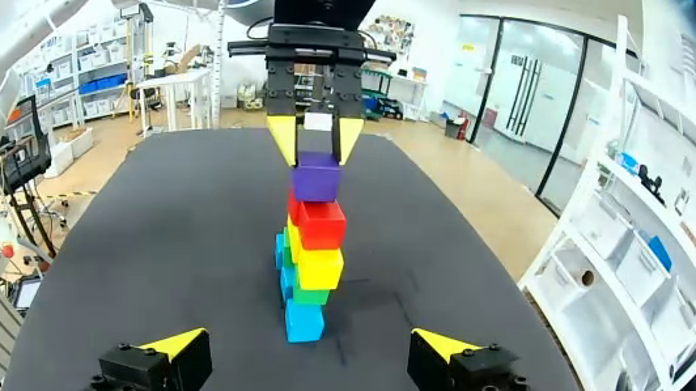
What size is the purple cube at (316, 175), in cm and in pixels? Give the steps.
Actual size ≈ 3.7 cm
Opposite edges: (316, 152), (316, 200)
Size in the image = 200 − 152 = 48 px
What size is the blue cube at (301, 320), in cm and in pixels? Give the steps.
Actual size ≈ 3.3 cm
Opposite edges: (285, 320), (323, 320)
Size in the image = 323 − 285 = 38 px
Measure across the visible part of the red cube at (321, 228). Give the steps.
Actual size ≈ 3.5 cm
Opposite edges: (321, 203), (321, 249)
Size in the image = 249 − 203 = 46 px
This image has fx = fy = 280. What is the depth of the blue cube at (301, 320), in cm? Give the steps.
Depth = focal length × actual size / size in the image = 280 × 3.3 / 38 = 24.3 cm
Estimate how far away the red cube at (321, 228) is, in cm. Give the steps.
Depth = focal length × actual size / size in the image = 280 × 3.5 / 46 = 21.3 cm
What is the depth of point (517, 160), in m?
3.15
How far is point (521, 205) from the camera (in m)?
2.39
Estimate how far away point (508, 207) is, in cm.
230.0
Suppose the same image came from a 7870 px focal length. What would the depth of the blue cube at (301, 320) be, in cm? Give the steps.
Depth = focal length × actual size / size in the image = 7870 × 3.3 / 38 = 683.4 cm
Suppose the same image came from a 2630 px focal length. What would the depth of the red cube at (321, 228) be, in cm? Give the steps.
Depth = focal length × actual size / size in the image = 2630 × 3.5 / 46 = 200.1 cm
